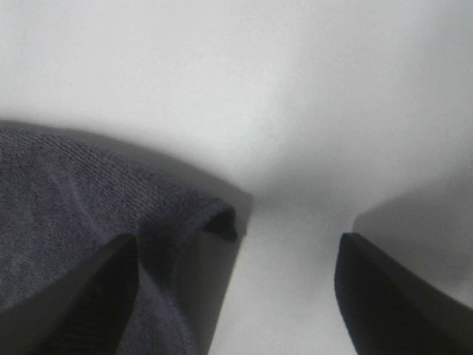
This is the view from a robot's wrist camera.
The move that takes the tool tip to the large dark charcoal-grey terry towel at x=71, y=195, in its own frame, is 2.5 in to the left, 0.3 in up and 1.3 in forward.
